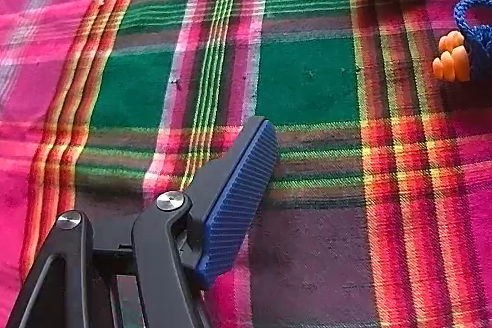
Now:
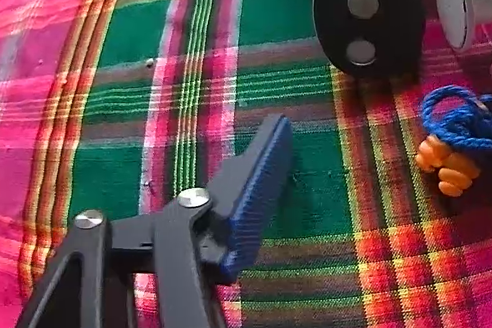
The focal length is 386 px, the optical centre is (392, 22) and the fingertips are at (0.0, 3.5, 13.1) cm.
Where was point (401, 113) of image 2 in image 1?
[408, 27]
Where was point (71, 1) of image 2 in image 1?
out of view
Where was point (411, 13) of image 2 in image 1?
out of view
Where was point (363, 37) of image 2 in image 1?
out of view
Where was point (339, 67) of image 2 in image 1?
out of view
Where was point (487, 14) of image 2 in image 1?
out of view
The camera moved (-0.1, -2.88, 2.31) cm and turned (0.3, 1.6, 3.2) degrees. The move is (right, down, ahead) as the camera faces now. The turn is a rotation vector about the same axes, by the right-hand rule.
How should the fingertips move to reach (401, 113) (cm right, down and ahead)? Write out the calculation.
Same point in image 1: (408, 27)
Lens distortion: small
With the camera's turn undone = (408, 27) rotated by (-0.3, -1.6, -3.2) degrees = (398, 28)
Disparity in y = 28 - 113 = -85 px
Pixels from centre = 28 - 22 = 6 px
Depth = (focal length * move down - pixels from centre * move ahead) / disparity = (386 * (-2.88) - 6 * 2.31) / (-85) = (-1111.68 - 13.86) / (-85) = -1125.54 / (-85) = 13.2 cm
Right of the camera = (x - centre x) * depth / focal length = (401 - 392) * 13.2 / 386 = 0.3 cm
Down from the camera = (y - centre y) * depth / focal length = (113 - 22) * 13.2 / 386 = 3.1 cm
From the fingertips = (right, down, depth) - fingertips = (0.3, 3.1, 13.2) - (0.0, 3.5, 13.1) = (0.3, -0.4, 0.1) cm
Is that point where the fingertips would close? yes
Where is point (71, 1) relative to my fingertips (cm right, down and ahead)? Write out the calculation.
Same point in image 1: out of view, so can't triangulate
Depth by eye ~ 16.6 cm
Right of the camera ~ -18.6 cm
Down from the camera ~ -1.2 cm
From the fingertips = (right, down, depth) - fingertips = (-18.6, -1.2, 16.6) - (0.0, 3.5, 13.1) = (-18.6, -4.7, 3.5) cm
Is that point where the fingertips would close? no
